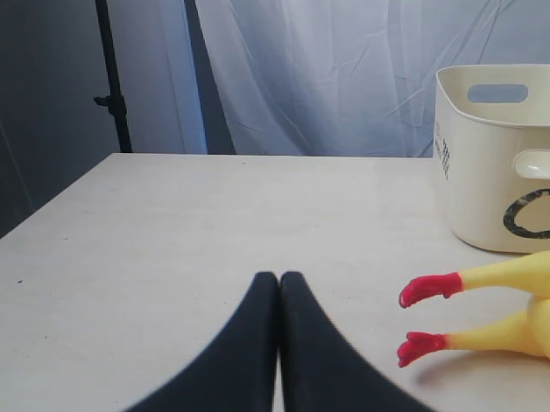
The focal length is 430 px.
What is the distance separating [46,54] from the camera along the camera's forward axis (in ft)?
3.744

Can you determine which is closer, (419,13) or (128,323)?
(128,323)

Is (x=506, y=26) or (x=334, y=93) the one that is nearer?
(x=506, y=26)

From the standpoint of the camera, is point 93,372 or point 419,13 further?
point 419,13

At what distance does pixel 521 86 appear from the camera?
648 mm

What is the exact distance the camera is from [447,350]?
1.080 feet

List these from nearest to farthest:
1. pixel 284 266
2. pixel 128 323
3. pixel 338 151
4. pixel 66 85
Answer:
pixel 128 323 → pixel 284 266 → pixel 338 151 → pixel 66 85

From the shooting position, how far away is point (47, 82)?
118.5cm

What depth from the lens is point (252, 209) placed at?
22.29 inches

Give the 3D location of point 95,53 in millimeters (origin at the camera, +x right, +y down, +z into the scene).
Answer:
(-455, -388, 1090)

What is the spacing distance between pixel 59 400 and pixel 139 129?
37.33 inches

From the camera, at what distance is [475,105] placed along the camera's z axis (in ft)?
1.939

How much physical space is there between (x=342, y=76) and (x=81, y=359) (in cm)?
63.9

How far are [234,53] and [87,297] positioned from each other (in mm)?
615

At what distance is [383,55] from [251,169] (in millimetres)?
322

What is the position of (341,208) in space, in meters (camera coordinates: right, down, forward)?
(0.086, 0.003, 0.555)

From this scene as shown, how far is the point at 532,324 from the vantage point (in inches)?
12.32

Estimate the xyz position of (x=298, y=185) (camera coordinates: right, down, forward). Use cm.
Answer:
(3.3, -3.0, 61.7)

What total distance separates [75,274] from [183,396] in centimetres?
45.3

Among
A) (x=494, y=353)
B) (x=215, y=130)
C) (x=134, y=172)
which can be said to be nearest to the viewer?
(x=494, y=353)

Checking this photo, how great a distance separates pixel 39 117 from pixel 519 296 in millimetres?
1287

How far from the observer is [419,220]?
517mm

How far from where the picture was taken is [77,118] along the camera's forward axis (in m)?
1.210
